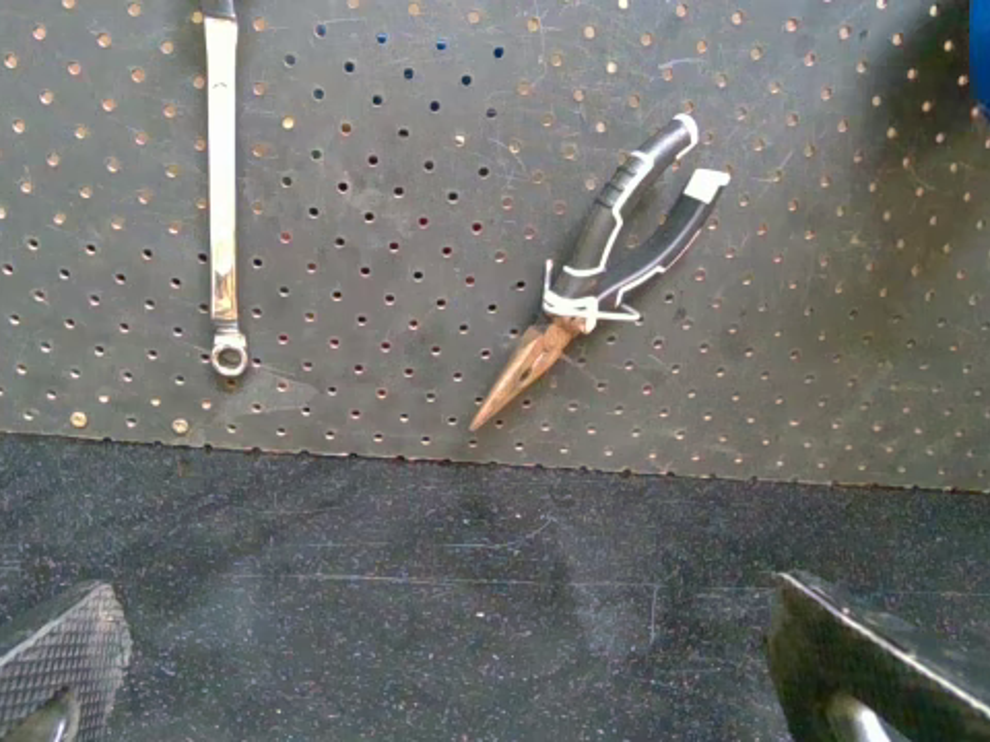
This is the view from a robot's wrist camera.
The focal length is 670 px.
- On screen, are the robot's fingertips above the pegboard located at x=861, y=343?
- No.
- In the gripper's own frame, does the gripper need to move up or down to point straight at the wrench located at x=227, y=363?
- In gripper coordinates, pointing straight at the wrench located at x=227, y=363 requires the gripper to move down.
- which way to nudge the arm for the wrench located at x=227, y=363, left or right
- For the wrench located at x=227, y=363, it's left.
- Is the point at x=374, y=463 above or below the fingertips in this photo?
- In the photo, the point at x=374, y=463 is above the fingertips.
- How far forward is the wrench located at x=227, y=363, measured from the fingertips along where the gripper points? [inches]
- That'd be 9.5 inches.
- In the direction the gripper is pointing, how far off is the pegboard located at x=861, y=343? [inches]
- Looks like 10.6 inches.
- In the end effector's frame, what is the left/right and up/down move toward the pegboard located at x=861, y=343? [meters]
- Shift 0.229 meters to the right and 0.072 meters down.
